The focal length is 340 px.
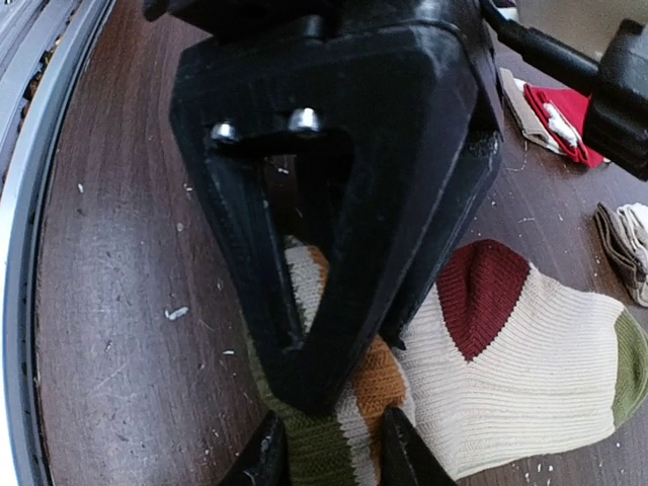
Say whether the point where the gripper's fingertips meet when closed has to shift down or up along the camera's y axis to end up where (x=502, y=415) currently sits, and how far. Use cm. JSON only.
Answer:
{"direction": "down", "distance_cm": 1.9}

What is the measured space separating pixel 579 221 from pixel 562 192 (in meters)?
0.025

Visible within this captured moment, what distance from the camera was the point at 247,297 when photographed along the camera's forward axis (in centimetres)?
7.7

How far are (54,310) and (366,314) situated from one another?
10.4cm

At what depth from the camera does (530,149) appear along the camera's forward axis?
223 millimetres

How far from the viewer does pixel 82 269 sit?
99 mm

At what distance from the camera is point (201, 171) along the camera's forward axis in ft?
0.236

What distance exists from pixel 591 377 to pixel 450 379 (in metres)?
0.096

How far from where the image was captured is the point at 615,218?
0.217 meters

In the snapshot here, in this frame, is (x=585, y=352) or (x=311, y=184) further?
(x=585, y=352)

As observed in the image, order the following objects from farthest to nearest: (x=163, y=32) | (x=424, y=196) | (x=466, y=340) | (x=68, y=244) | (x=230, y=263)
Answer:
1. (x=163, y=32)
2. (x=466, y=340)
3. (x=68, y=244)
4. (x=230, y=263)
5. (x=424, y=196)

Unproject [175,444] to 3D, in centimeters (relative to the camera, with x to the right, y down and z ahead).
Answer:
(-4.7, 6.3, 8.6)

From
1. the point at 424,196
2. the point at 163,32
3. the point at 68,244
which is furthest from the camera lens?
the point at 163,32

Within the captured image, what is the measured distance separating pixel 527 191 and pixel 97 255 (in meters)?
0.232

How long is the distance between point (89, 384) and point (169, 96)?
12.7 centimetres

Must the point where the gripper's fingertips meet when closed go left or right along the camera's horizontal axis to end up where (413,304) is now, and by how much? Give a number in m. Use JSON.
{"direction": "right", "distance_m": 0.021}

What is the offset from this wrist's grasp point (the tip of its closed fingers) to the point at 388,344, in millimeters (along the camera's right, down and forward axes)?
(15, -26, 1)

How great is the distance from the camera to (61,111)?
0.398 ft

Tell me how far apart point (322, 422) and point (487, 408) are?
0.082 meters

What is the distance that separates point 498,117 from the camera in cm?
7.5

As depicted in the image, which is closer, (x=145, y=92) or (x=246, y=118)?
(x=246, y=118)

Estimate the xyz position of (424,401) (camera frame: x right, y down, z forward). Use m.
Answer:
(0.033, 0.056, 0.107)

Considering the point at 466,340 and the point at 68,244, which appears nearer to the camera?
the point at 68,244

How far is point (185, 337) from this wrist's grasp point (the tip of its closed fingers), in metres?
0.054

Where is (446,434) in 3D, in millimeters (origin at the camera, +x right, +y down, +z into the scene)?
(43, 71, 106)

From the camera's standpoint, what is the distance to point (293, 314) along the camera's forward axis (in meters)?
0.079

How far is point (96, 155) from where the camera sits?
117 millimetres
